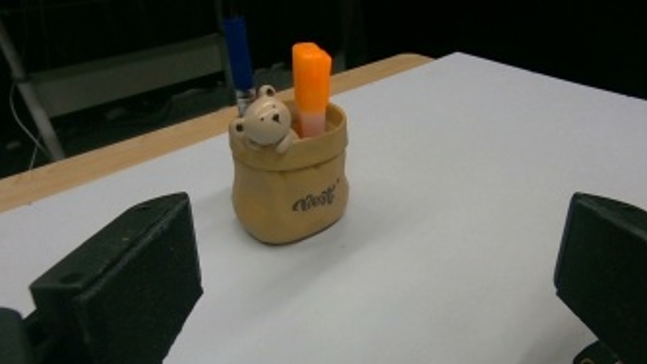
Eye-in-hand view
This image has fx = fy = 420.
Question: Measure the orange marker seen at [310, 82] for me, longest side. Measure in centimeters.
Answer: I'd put the orange marker seen at [310, 82] at 5 cm.

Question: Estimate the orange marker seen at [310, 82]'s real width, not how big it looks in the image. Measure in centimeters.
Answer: About 2 cm across.

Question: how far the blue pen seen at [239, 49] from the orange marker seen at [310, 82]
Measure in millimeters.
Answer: I'd say 43 mm.

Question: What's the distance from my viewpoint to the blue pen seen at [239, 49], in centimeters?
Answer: Roughly 23 cm from the viewpoint.

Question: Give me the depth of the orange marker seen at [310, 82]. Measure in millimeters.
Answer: Maybe 247 mm.

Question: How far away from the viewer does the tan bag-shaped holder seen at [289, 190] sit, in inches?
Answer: About 11 in from the camera.

